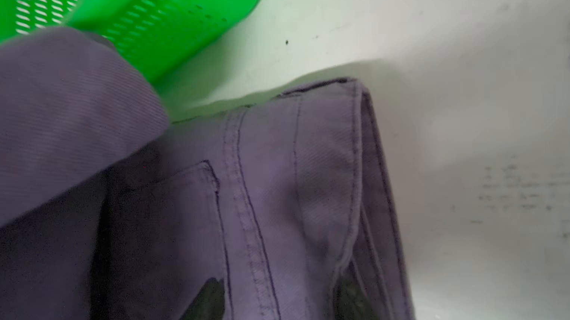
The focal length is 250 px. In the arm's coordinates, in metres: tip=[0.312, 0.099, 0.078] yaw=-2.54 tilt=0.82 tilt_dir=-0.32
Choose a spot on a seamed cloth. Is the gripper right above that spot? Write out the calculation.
Seamed cloth: pixel (272, 178)
Going straight down, the gripper lands at: (299, 279)
Offset right in the image ≈ -0.012 m
Offset up in the image ≈ 0.040 m
Image right, in the arm's axes = (cos(yaw), sin(yaw)) = (cos(-2.54), sin(-2.54)) = (-0.824, -0.566)
Image up, in the arm's axes = (-sin(yaw), cos(yaw)) = (0.566, -0.824)
Move = offset right × image right + offset up × image up = -0.012 × (-0.824, -0.566) + 0.040 × (0.566, -0.824) = (0.033, -0.026) m
Target = tip + move = (0.312, 0.099) + (0.033, -0.026) = (0.345, 0.073) m
Length of the move = √(0.033² + (-0.026)²) = 0.042 m
Lined up (within 0.02 m)? 0.042 ≥ 0.02, so no
